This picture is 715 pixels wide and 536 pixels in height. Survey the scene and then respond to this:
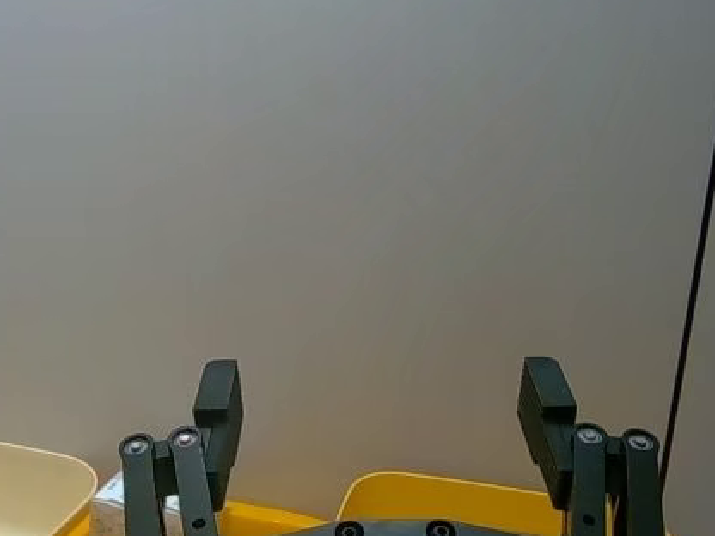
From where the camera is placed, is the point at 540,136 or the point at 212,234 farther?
the point at 212,234

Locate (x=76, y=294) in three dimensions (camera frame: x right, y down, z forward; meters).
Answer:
(-0.207, 0.020, 0.493)

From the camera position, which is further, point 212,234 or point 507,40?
point 212,234

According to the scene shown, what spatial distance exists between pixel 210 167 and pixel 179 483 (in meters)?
0.34

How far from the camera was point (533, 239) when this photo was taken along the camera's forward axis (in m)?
0.43

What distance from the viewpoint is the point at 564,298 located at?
0.43 m

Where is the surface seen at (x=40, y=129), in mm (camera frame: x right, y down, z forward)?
(-226, -99, 471)

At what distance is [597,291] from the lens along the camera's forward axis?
429 millimetres

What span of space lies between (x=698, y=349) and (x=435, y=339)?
163mm

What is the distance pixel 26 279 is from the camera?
497 mm

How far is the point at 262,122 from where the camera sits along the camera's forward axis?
443 millimetres

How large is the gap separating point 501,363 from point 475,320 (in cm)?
3.3

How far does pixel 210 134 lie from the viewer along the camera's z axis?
17.75 inches

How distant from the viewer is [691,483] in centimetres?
44.3

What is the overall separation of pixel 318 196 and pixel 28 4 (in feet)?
0.80

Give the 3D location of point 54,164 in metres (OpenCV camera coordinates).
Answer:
(-0.217, -0.075, 0.475)

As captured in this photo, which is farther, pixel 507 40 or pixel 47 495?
pixel 47 495

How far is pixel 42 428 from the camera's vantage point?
521 mm

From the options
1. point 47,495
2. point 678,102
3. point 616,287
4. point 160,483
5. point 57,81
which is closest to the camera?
point 160,483

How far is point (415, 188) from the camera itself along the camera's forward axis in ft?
1.43

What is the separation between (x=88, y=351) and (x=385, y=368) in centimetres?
22.3

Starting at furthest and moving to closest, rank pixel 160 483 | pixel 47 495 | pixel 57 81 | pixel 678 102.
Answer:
pixel 47 495 > pixel 57 81 > pixel 678 102 > pixel 160 483

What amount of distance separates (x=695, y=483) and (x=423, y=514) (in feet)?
0.58
